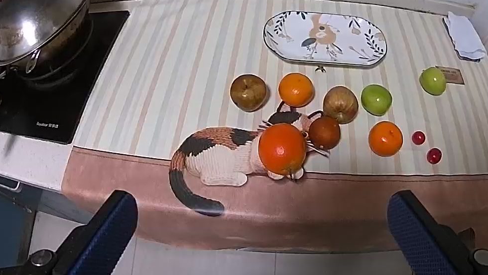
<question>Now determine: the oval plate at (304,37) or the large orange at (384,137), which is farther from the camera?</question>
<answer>the oval plate</answer>
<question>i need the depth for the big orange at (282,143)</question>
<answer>463 mm</answer>
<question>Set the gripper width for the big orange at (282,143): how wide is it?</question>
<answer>76 mm</answer>
